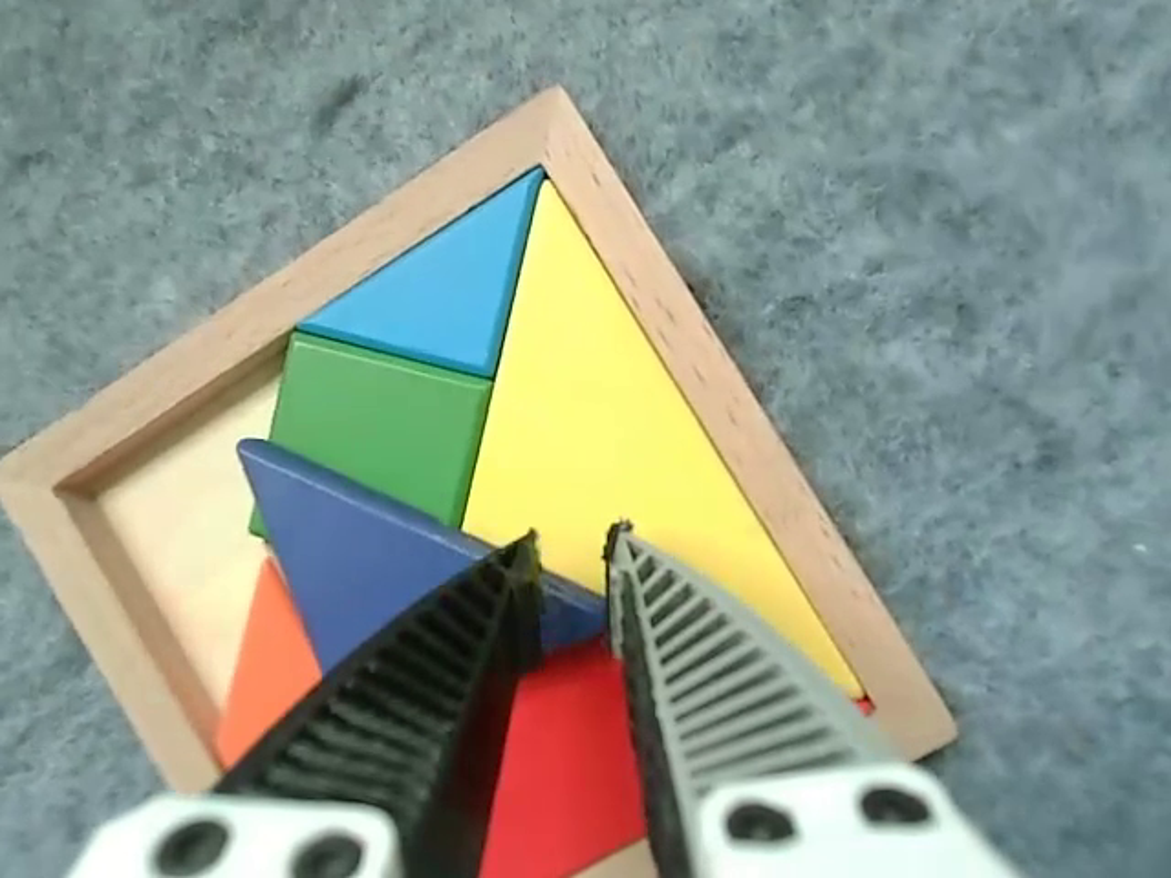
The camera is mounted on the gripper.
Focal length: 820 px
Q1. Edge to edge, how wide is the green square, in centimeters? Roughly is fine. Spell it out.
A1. two centimetres

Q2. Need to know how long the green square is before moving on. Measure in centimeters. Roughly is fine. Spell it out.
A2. three centimetres

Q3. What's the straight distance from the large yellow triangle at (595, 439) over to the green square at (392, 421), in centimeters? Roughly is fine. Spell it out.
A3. three centimetres

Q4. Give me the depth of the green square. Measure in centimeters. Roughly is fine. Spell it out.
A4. thirteen centimetres

